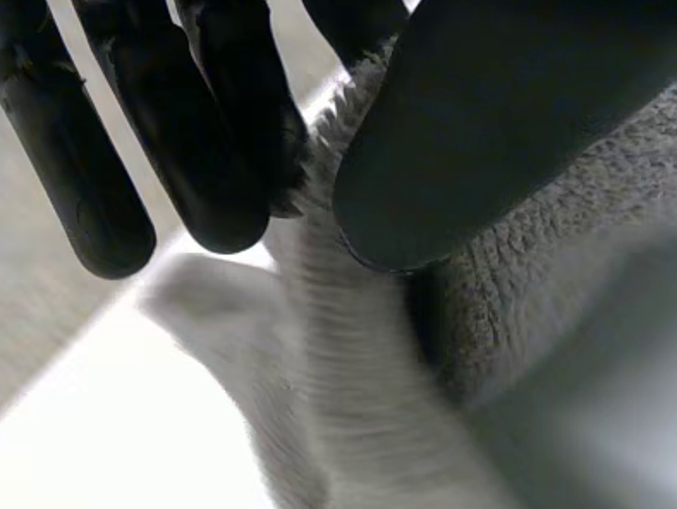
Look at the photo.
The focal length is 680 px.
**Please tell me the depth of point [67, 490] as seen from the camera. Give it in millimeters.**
The estimated depth of point [67, 490] from the camera is 472mm.

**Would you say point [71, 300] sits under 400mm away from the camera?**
Nope.

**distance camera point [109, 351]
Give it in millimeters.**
By my estimate, point [109, 351] is 603mm from the camera.

